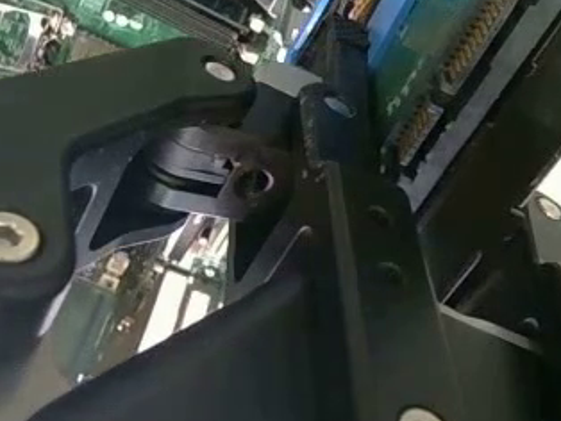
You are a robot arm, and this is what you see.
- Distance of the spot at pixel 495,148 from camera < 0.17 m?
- yes
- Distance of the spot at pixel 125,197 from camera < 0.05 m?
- no
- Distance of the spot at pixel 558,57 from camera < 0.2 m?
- yes
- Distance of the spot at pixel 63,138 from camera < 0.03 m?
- no
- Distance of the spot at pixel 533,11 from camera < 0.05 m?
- no
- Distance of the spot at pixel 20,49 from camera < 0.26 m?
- no
